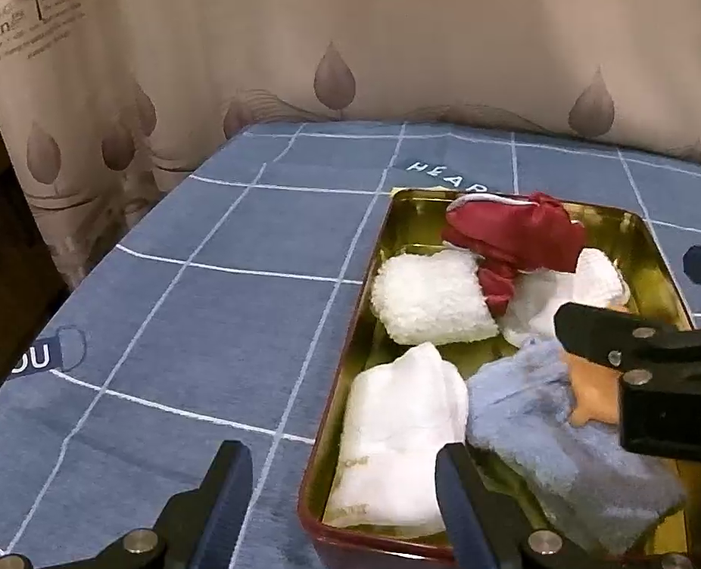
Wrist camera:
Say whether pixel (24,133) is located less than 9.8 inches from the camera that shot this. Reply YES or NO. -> NO
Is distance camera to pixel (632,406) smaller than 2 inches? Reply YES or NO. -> NO
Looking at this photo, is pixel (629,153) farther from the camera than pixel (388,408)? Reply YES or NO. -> YES
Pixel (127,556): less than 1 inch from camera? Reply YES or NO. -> NO
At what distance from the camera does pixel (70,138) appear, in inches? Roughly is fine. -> 21
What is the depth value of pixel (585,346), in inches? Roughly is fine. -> 6
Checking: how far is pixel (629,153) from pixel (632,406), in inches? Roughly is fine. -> 18
